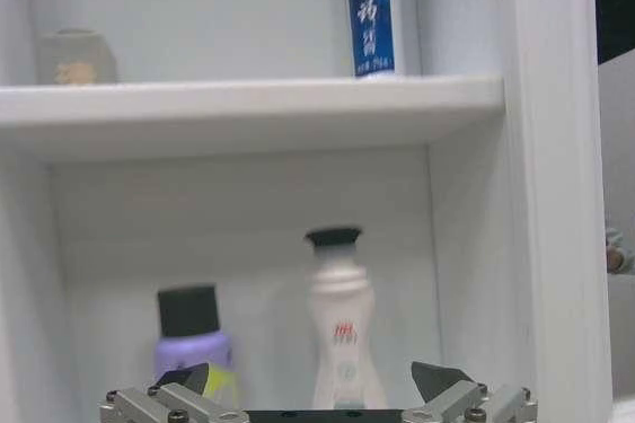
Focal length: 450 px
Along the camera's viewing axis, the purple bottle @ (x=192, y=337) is 9.8in out.
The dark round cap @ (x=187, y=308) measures 1.2in across.
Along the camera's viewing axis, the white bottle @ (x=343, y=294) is 10.6in out.
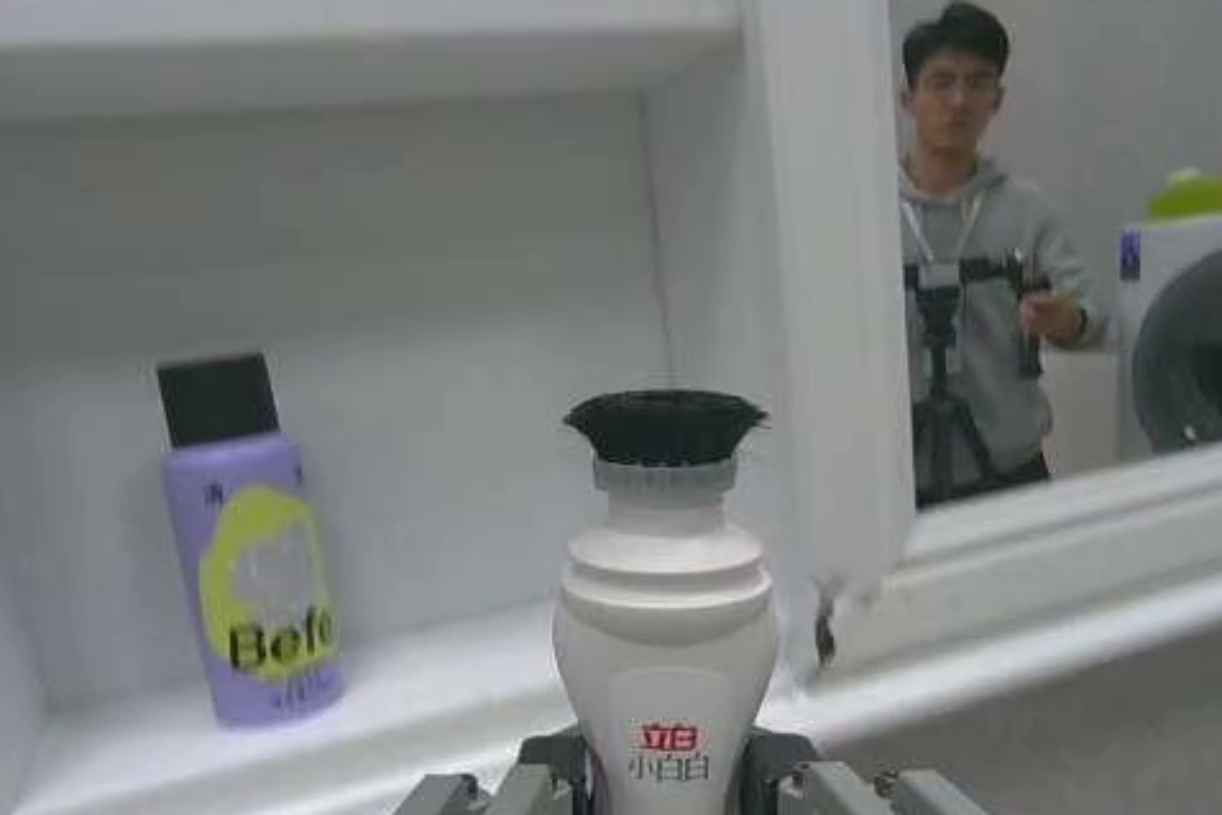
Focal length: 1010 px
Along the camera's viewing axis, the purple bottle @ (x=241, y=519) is 12.8in out.
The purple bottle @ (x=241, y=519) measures 1.7in across.
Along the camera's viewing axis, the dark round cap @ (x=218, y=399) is 12.7in out.
